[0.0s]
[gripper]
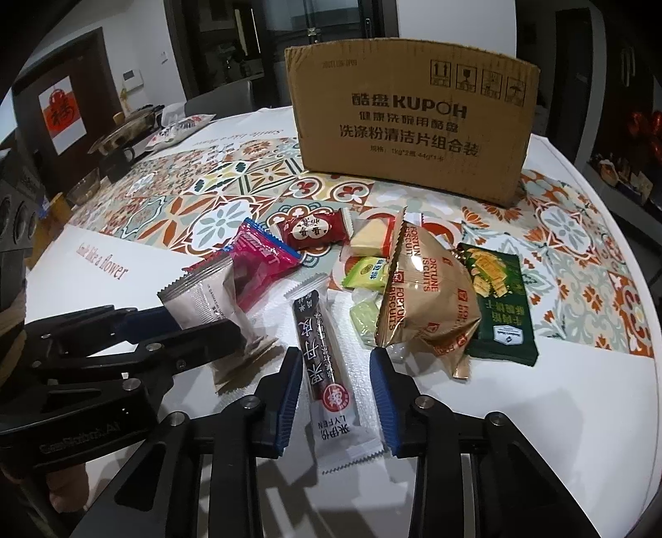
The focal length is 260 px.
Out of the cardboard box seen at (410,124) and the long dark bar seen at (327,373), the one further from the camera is the cardboard box.
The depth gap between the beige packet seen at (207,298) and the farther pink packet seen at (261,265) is 3.8 cm.
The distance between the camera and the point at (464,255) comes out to 15.9 cm.
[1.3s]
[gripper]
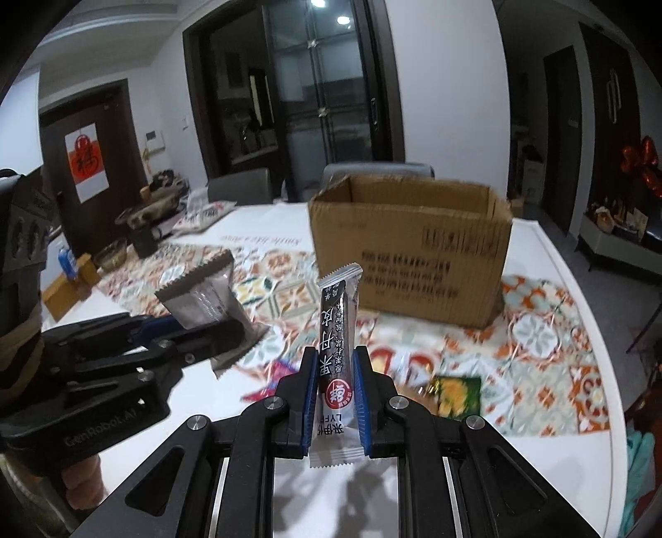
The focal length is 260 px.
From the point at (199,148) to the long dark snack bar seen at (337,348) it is 221.3 cm.
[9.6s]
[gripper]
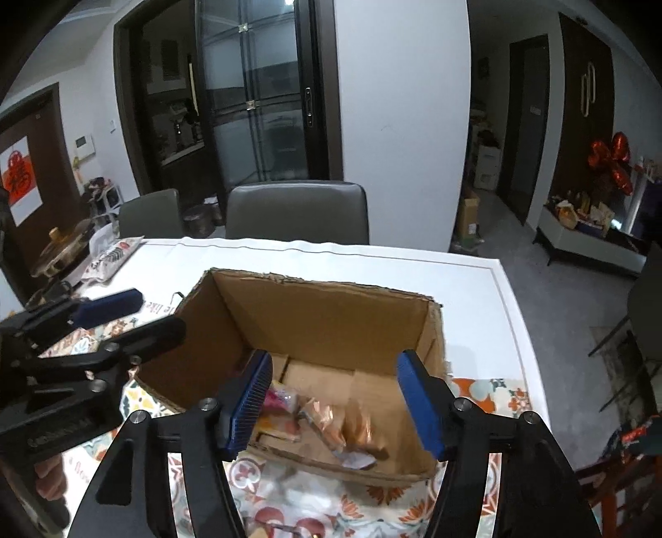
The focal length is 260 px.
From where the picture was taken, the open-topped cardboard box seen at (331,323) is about 25.6 cm away.
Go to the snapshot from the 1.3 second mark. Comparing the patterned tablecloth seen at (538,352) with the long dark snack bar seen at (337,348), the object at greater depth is the patterned tablecloth.
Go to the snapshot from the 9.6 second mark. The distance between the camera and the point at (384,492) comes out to 20.1 cm.
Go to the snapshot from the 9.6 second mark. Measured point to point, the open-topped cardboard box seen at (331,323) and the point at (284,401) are 10.8 cm apart.
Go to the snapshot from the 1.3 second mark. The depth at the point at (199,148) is 165.0 cm.
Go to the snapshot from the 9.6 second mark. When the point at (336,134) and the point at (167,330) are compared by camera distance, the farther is the point at (336,134).
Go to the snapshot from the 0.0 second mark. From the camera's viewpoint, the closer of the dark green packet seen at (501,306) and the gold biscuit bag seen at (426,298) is the gold biscuit bag.
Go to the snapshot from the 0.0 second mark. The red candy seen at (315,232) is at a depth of 18.4 cm.
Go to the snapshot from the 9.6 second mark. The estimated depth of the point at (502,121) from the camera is 216.4 cm.
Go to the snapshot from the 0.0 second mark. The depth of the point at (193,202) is 28.2 cm.
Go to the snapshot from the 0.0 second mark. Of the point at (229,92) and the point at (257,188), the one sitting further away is the point at (229,92).
